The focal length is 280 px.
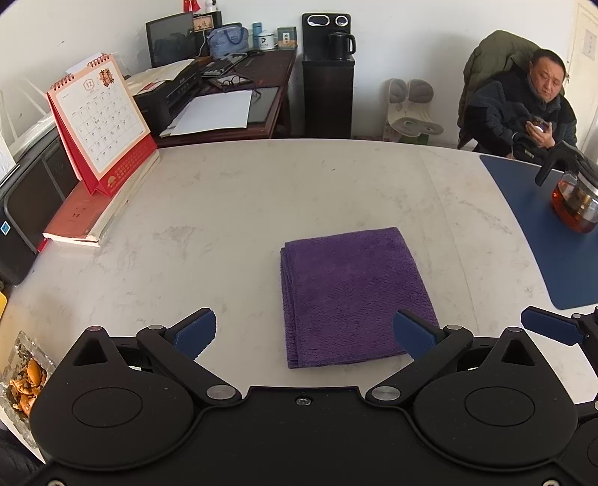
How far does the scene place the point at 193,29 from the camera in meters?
1.164

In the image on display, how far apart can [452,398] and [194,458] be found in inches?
2.31

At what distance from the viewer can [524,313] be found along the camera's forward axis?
0.159m

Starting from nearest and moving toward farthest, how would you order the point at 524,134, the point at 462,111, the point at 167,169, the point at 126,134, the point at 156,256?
the point at 156,256 → the point at 126,134 → the point at 167,169 → the point at 524,134 → the point at 462,111

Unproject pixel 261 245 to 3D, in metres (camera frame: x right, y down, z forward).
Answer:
(-0.055, 0.002, 0.381)

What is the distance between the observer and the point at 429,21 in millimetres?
1261

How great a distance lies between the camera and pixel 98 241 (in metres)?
0.393

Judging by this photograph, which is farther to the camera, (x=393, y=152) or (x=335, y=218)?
(x=393, y=152)

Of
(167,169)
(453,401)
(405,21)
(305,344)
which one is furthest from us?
(405,21)

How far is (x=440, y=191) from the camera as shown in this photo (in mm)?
439

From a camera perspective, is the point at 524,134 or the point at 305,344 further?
the point at 524,134

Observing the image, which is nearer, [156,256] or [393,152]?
[156,256]

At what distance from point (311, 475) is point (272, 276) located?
1.030 feet

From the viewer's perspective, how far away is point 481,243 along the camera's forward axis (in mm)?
362

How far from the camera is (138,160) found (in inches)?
19.04

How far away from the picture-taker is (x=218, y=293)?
1.098ft

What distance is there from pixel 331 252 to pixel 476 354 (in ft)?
0.855

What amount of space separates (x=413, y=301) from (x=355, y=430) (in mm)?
265

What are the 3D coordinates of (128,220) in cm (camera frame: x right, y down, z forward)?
(-31.2, -4.3, 43.4)

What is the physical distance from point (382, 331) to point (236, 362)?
15.9 centimetres

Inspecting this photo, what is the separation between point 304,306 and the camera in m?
0.298

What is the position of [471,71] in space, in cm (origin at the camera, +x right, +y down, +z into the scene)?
(83.5, -85.1, 99.7)

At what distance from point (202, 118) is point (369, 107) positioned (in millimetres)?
1515
